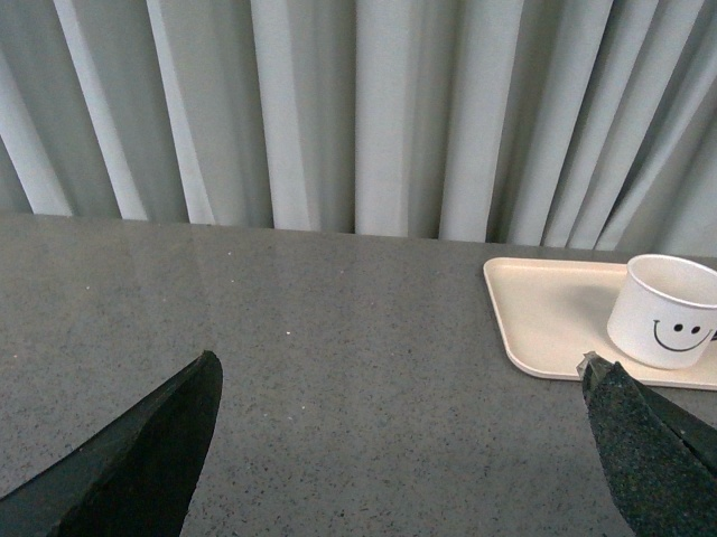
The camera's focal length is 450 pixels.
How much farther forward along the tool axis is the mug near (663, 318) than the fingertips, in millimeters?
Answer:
250 mm in the pointing direction.
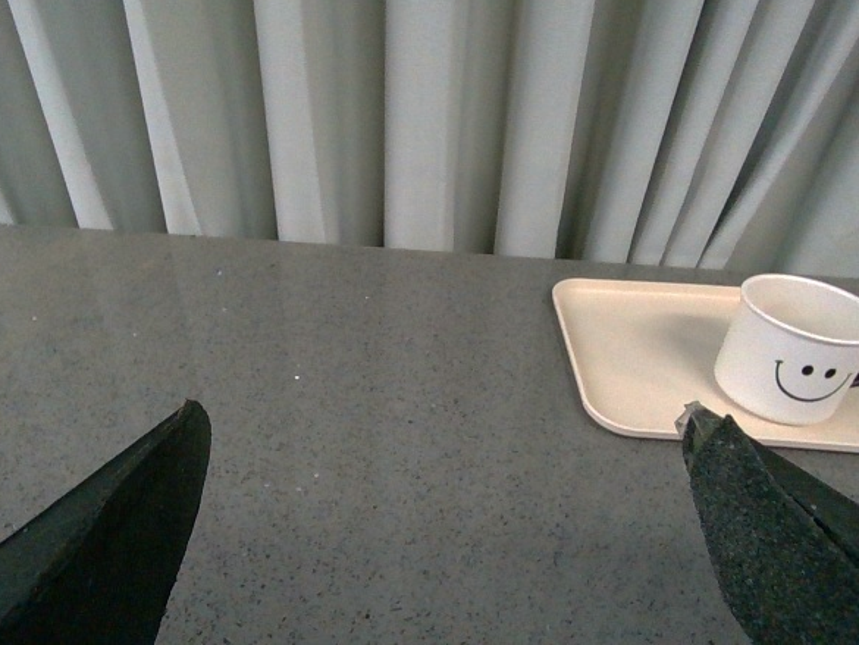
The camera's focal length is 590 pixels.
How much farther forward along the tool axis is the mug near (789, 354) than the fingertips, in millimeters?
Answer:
251 mm in the pointing direction.
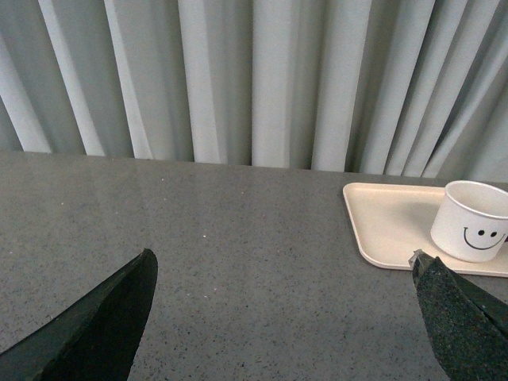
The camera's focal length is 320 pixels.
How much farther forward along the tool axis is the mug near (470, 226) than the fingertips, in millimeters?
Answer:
250 mm in the pointing direction.
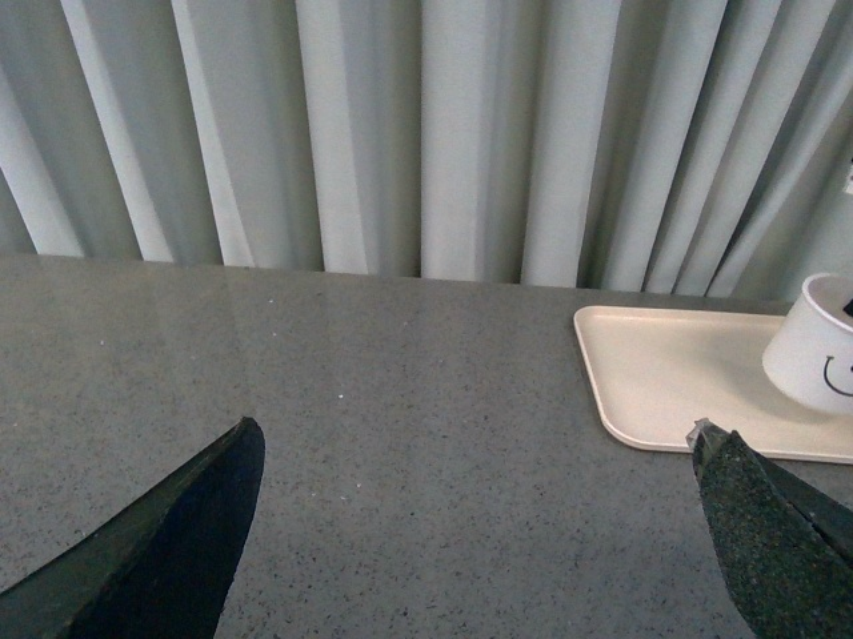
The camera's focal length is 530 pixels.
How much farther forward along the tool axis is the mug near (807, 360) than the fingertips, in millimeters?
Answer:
252 mm in the pointing direction.
